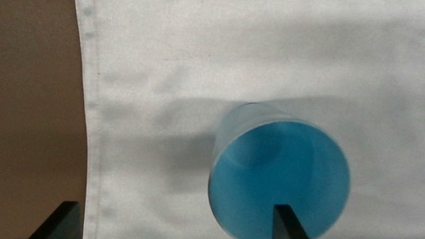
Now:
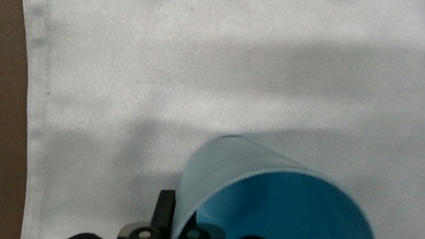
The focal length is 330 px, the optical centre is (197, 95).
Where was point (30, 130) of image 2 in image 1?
[87, 102]
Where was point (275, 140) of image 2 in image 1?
[273, 97]
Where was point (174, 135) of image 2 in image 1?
[196, 98]
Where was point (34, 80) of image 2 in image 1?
[87, 65]
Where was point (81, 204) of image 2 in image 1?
[130, 155]
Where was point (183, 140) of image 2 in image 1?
[203, 101]
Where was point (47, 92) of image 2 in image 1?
[98, 73]
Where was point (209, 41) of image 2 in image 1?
[217, 25]
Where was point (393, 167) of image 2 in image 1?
[367, 112]
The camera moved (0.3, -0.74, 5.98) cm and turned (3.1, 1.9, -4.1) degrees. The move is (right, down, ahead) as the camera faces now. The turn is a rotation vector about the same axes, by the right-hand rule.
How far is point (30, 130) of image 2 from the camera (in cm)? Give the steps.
Same point in image 1: (87, 102)
Lens distortion: small
Corrected for the turn = (87, 102) rotated by (-3.1, -1.9, 4.1) degrees = (74, 112)
Shift in x = 74 - 30 = 44 px
Pixels from centre = 74 - 197 = -123 px
Depth = (focal length * move right - pixels from centre * move ahead) / shift = (330 * 0.3 - (-123) * 5.98) / 44 = (99 - (-735.54)) / 44 = 834.54 / 44 = 19.0 cm
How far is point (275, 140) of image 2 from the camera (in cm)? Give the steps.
Same point in image 1: (273, 97)
Lens distortion: small
Corrected for the turn = (273, 97) rotated by (-3.1, -1.9, 4.1) degrees = (261, 120)
Shift in y = 120 - 140 = -20 px
Pixels from centre = 120 - 95 = 25 px
Depth = (focal length * move down - pixels from centre * move ahead) / shift = (330 * (-0.74) - 25 * 5.98) / (-20) = (-244.2 - 149.5) / (-20) = -393.7 / (-20) = 19.7 cm
